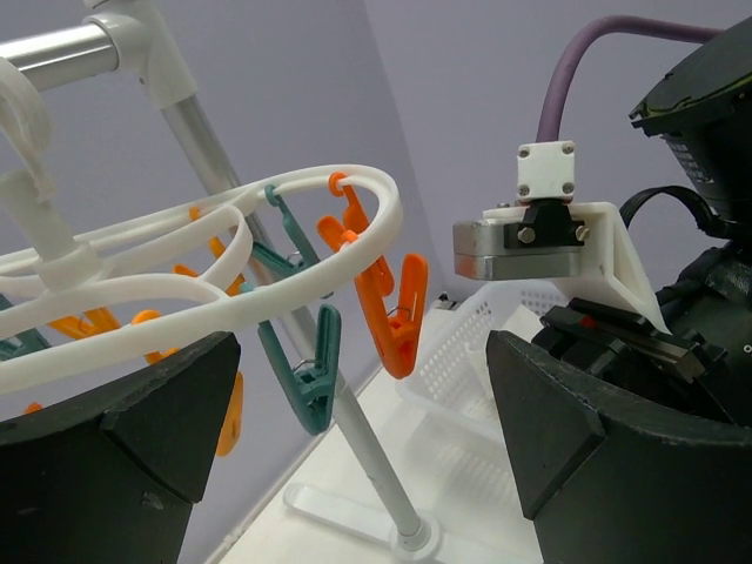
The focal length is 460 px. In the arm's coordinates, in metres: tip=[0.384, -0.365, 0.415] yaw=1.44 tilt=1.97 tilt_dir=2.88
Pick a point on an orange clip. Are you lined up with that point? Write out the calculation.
Orange clip: pixel (395, 331)
Going straight down, the gripper lands: below the picture
Offset right in the picture ≈ 0.003 m
Offset up in the picture ≈ 0.052 m
Picture right, in the arm's axes = (cos(yaw), sin(yaw)) = (cos(1.44), sin(1.44)) = (0.130, 0.991)
Picture up, in the arm's axes = (-sin(yaw), cos(yaw)) = (-0.991, 0.130)
Move = offset right · picture right + offset up · picture up = 0.003 · (0.130, 0.991) + 0.052 · (-0.991, 0.130) = (-0.051, 0.010) m
Target = tip + move = (0.384, -0.365) + (-0.051, 0.010) = (0.333, -0.355) m
Length of the move = √((-0.051)² + 0.010²) = 0.052 m
Lined up (within 0.02 m)? 0.052 ≥ 0.02, so no
